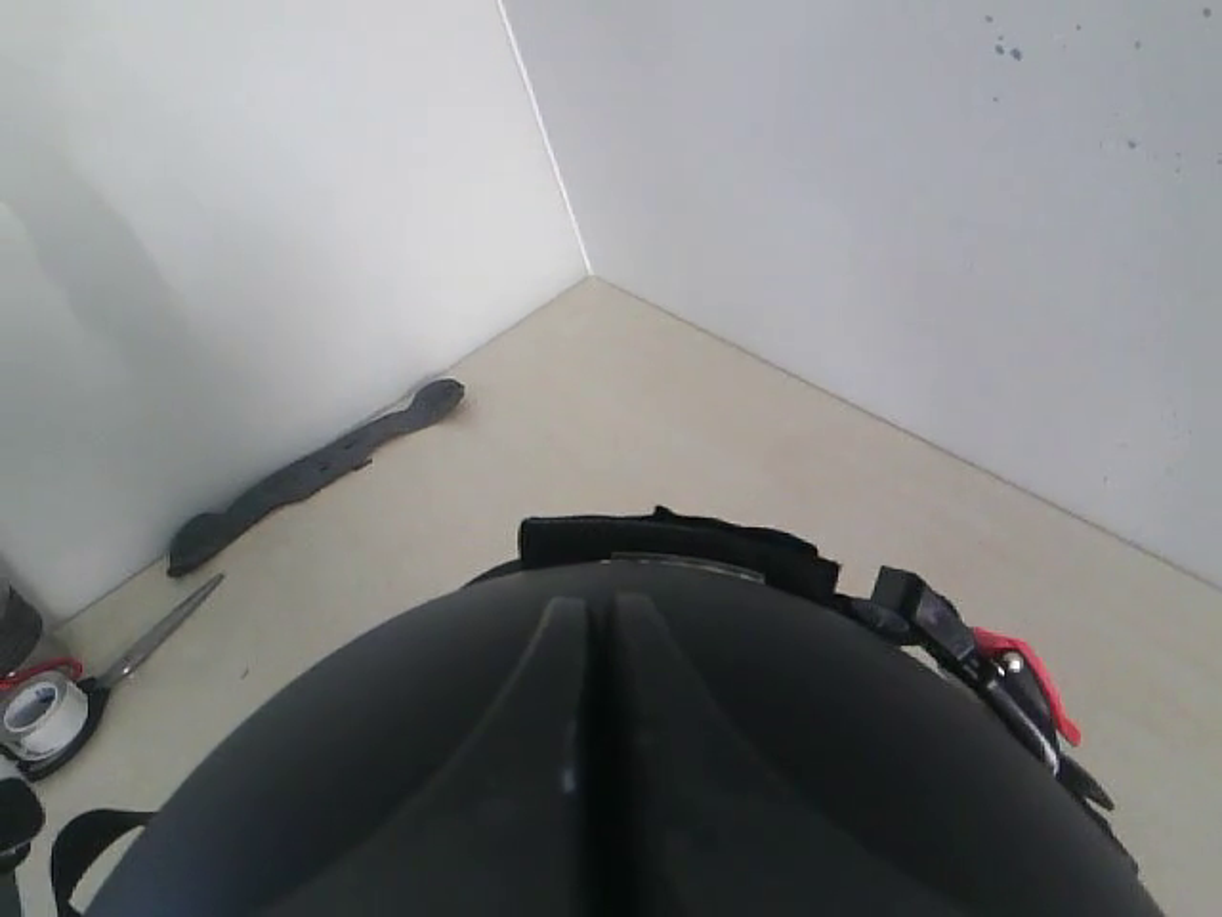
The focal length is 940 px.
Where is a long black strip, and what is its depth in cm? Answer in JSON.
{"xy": [316, 478], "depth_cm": 83.3}
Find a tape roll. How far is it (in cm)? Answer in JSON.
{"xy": [41, 711], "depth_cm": 66.4}
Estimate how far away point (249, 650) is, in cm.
70.8
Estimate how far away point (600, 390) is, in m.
0.846
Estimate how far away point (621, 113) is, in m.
0.762
